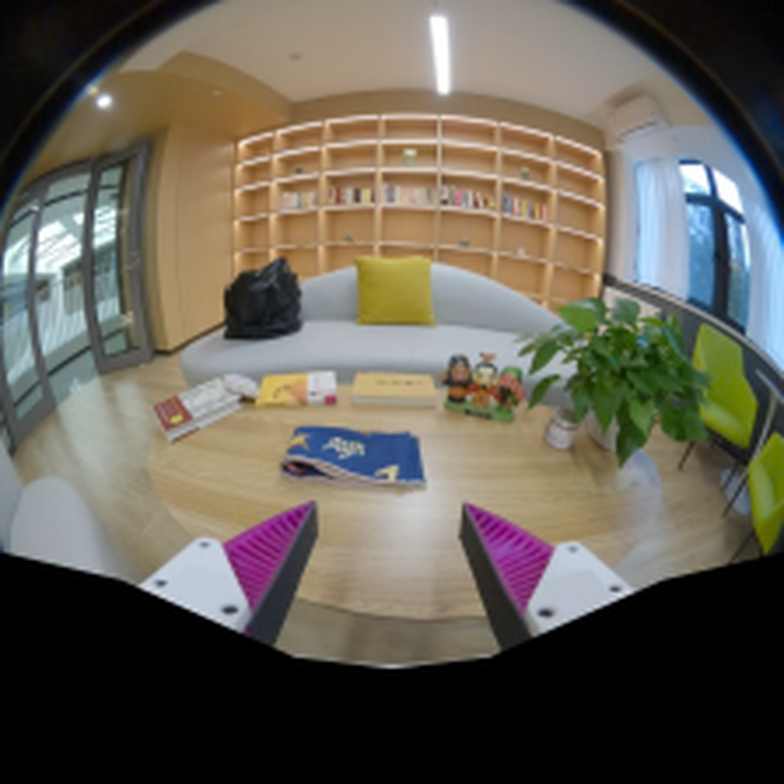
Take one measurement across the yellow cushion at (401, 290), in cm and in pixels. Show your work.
Physical span ≈ 36.3 cm
Edge pixels: (358, 290), (428, 290)
Span in pixels = 428 - 358 = 70 px
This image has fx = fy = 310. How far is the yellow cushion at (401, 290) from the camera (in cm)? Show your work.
Distance from the camera = focal length × physical span / span in pixels = 310 × 36.3 / 70 = 160.8 cm
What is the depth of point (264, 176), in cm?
252.6
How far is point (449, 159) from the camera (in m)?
2.287
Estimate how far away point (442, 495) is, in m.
0.479
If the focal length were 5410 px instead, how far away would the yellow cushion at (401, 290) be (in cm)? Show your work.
Distance from the camera = focal length × physical span / span in pixels = 5410 × 36.3 / 70 = 2805.5 cm
